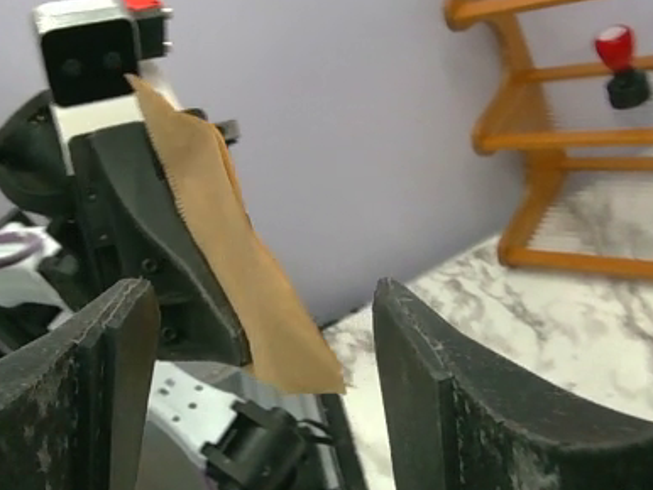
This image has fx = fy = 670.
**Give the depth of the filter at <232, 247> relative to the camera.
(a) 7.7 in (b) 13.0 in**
(a)

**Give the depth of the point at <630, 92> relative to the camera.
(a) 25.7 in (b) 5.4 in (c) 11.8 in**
(a)

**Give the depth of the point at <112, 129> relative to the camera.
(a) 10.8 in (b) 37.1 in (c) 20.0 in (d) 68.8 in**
(a)

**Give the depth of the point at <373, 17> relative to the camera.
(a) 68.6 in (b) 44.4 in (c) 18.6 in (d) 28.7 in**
(d)

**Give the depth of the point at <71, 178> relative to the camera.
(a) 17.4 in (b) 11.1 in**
(b)

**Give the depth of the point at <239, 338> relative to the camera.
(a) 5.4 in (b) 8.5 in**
(b)

